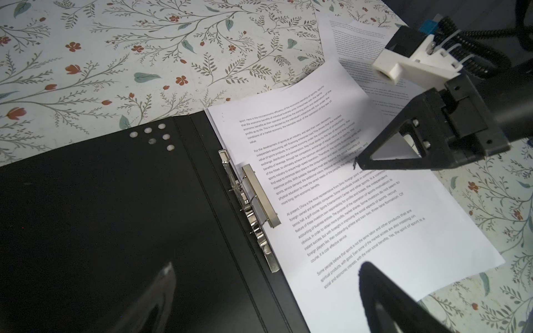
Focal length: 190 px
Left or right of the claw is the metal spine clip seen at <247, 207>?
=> left
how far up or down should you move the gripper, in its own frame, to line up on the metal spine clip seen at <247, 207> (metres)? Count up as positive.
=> -0.039
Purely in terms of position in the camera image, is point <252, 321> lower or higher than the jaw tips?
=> lower
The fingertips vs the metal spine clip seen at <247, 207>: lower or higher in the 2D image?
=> lower
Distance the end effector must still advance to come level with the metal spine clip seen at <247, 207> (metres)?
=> 0.100
